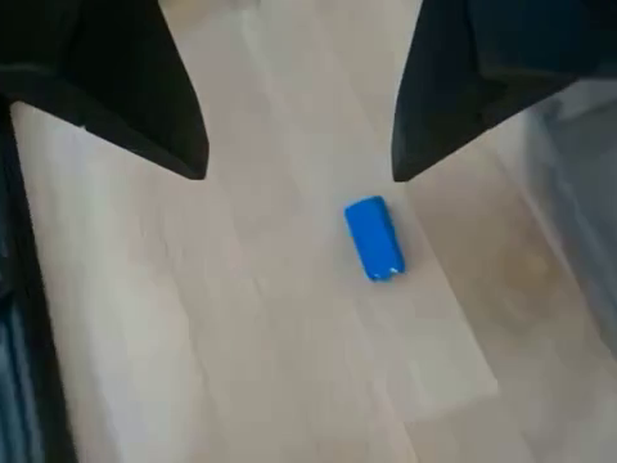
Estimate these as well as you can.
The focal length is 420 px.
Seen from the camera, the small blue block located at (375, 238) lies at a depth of 196 mm.
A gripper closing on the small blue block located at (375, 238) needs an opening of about 21 mm.
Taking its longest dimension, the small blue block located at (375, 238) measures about 40 mm.
